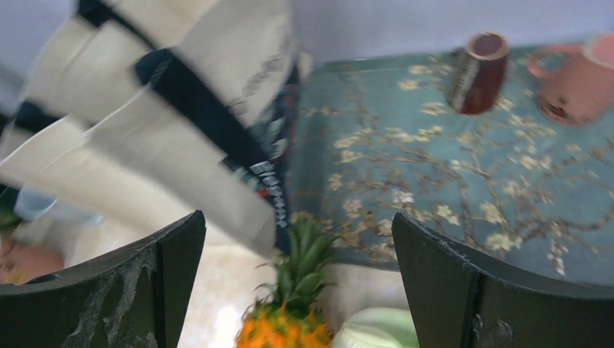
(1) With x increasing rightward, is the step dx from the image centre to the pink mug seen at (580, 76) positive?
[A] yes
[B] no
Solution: [A]
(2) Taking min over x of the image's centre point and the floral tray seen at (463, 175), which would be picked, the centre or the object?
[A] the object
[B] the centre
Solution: [B]
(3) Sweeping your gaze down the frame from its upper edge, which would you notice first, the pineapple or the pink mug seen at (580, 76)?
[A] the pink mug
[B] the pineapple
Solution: [A]
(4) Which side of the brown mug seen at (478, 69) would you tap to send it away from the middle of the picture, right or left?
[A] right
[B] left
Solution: [B]
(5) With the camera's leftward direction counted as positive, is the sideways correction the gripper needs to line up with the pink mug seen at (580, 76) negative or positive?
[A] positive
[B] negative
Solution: [B]
